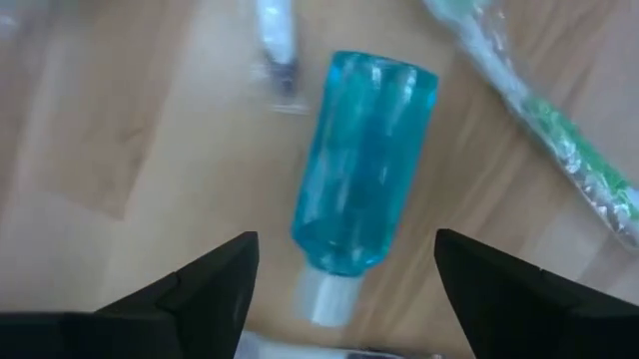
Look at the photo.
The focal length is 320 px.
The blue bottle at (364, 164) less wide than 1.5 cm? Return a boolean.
false
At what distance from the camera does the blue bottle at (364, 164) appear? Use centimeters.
9.9 cm
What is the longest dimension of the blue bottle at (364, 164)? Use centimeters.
9.3 cm
